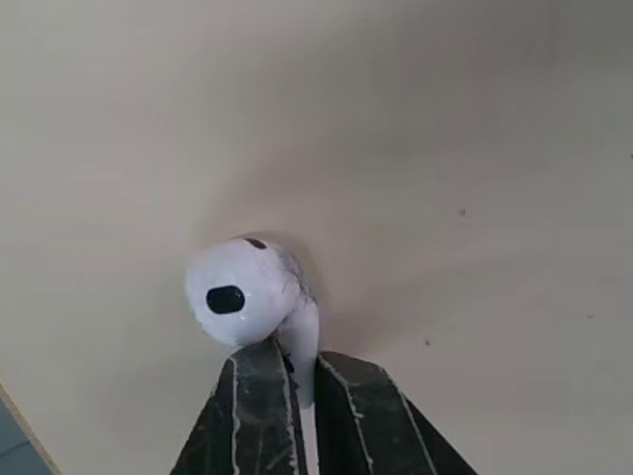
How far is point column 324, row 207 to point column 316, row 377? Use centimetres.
~3 centimeters

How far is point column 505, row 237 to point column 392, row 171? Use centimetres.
~2 centimeters

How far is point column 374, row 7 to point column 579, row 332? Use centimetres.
~7 centimeters

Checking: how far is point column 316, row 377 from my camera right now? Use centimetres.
~9 centimeters

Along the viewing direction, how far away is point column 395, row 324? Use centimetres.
~12 centimeters

